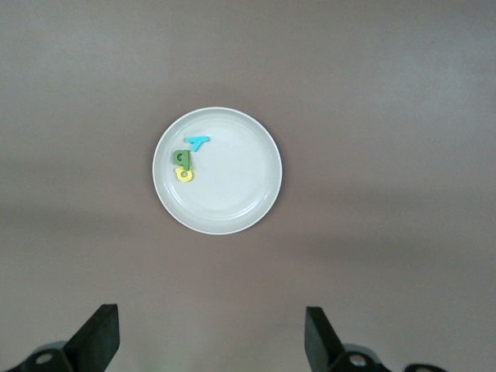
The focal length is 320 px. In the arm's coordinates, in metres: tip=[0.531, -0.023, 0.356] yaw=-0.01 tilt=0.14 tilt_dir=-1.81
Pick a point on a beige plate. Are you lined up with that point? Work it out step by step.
Beige plate: pixel (234, 179)
Spot straight below the gripper: (233, 180)
Gap right in the image ~ 0.001 m
Gap up in the image ~ 0.001 m
Image right, in the arm's axes = (cos(yaw), sin(yaw)) = (cos(-0.01), sin(-0.01)) = (1.000, -0.010)
Image up, in the arm's axes = (-sin(yaw), cos(yaw)) = (0.010, 1.000)
Move = gap right * image right + gap up * image up = 0.001 * (1.000, -0.010) + 0.001 * (0.010, 1.000) = (0.001, 0.001) m
Target = tip + move = (0.531, -0.023) + (0.001, 0.001) = (0.532, -0.022) m
Distance to move = sqrt(0.001**2 + 0.001**2) = 0.001 m
Lined up (within 0.02 m)? 0.001 < 0.02, so yes
